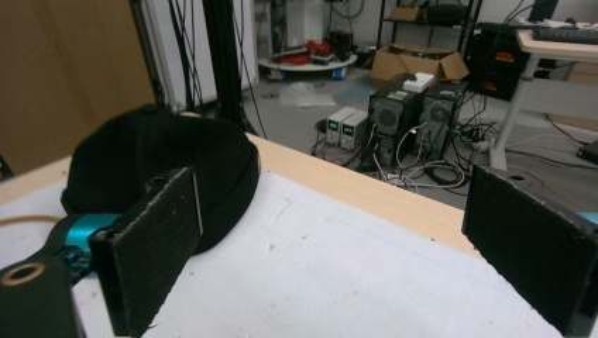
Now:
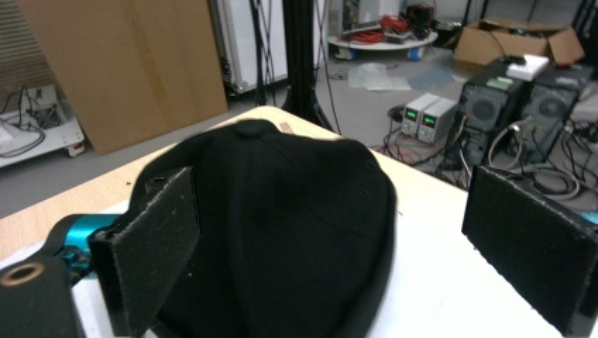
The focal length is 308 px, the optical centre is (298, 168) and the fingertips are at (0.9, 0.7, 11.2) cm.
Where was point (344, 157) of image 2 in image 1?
[219, 128]
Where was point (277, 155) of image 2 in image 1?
[167, 123]
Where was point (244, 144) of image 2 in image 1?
[145, 117]
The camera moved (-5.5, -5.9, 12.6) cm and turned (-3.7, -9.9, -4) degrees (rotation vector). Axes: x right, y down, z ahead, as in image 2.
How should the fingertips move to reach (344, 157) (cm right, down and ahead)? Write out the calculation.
In image 1: (219, 128)
Lens distortion: small
Corrected for the turn = (219, 128) rotated by (3.7, 9.9, 4) degrees = (277, 105)
Parallax in x = 277 − 344 = -67 px
Pixels from centre = 277 − 298 = -21 px
Depth = (focal length × move right − pixels from centre × move ahead) / parallax = (308 × (-5.5) − (-21) × 12.6) / (-67) = (-1694 − (-264.6)) / (-67) = -1429.4 / (-67) = 21.3 cm
Right of the camera = (x − centre x) × depth / focal length = (344 − 298) × 21.3 / 308 = 3.2 cm
Down from the camera = (y − centre y) × depth / focal length = (157 − 168) × 21.3 / 308 = -0.8 cm
Offset = (right, down, depth) − fingertips = (3.2, -0.8, 21.3) − (0.9, 0.7, 11.2) = (2.3, -1.5, 10.1) cm
Between the fingers? no
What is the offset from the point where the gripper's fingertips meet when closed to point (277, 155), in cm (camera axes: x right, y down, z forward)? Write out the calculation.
In image 1: (167, 123)
Lens distortion: small
Corrected for the turn = (167, 123) rotated by (3.7, 9.9, 4) degrees = (229, 99)
Parallax in y = 99 − 155 = -56 px
Pixels from centre = 99 − 168 = -69 px
Depth = (focal length × move down − pixels from centre × move ahead) / parallax = (308 × (-5.9) − (-69) × 12.6) / (-56) = (-1817.2 − (-869.4)) / (-56) = -947.8 / (-56) = 16.9 cm
Right of the camera = (x − centre x) × depth / focal length = (277 − 298) × 16.9 / 308 = -1.2 cm
Down from the camera = (y − centre y) × depth / focal length = (155 − 168) × 16.9 / 308 = -0.7 cm
Offset = (right, down, depth) − fingertips = (-1.2, -0.7, 16.9) − (0.9, 0.7, 11.2) = (-2.1, -1.4, 5.7) cm
Between the fingers? no
